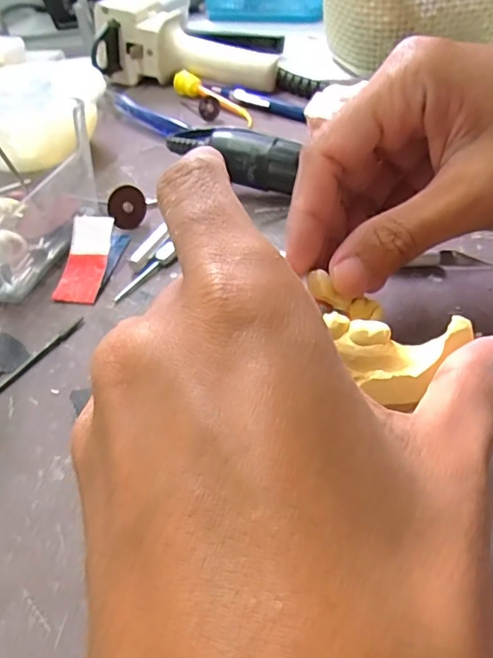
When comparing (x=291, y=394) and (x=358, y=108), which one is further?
(x=358, y=108)

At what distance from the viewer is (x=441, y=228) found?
180mm

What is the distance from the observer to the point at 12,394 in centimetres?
21.1

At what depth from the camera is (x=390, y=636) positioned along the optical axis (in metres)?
0.070

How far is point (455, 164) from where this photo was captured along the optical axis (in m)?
0.178

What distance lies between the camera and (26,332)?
23.7 cm

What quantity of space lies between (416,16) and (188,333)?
0.396m

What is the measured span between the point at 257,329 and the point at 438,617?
0.166 feet

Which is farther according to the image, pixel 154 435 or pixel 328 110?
pixel 328 110

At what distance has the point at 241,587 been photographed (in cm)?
7.2

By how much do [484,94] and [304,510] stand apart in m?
0.153

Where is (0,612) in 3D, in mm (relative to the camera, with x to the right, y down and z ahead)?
(-69, 79, 152)

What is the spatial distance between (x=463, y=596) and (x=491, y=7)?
45.2 cm

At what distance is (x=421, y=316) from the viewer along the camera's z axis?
0.749 feet

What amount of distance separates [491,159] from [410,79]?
37 millimetres

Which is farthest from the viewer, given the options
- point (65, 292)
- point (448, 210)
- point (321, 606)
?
point (65, 292)

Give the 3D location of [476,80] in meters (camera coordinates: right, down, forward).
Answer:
(0.073, -0.079, 0.170)

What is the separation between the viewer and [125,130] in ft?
1.262

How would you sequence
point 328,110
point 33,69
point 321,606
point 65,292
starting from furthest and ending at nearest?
point 33,69
point 328,110
point 65,292
point 321,606

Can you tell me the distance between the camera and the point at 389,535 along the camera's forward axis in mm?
82

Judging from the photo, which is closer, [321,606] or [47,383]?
[321,606]

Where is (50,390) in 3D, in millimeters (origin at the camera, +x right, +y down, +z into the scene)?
(-76, 24, 211)

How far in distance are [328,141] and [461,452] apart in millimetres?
118
